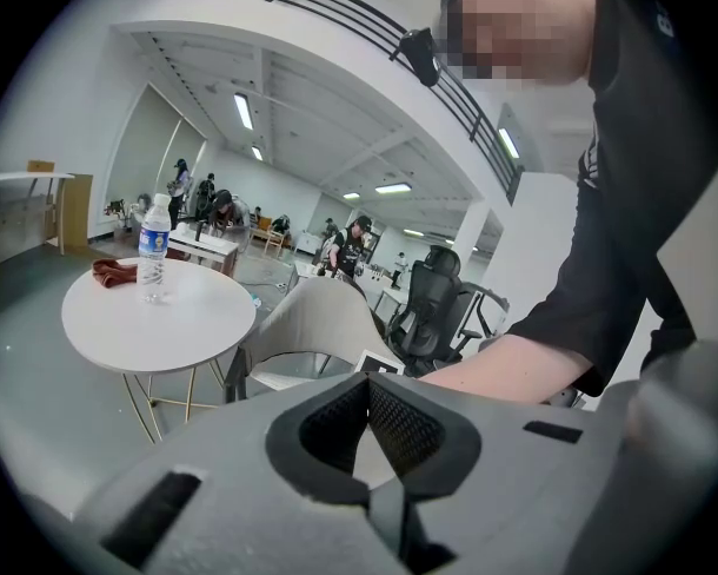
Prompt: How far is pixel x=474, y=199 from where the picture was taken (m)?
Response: 2.300 m

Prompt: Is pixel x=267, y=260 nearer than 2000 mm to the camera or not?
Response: no

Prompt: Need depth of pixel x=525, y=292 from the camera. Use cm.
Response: 208.5 cm

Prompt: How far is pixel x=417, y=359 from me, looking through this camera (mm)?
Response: 1219 mm

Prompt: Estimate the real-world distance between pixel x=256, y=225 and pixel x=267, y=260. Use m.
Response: 1.900 m

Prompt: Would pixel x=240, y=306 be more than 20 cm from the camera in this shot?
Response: yes

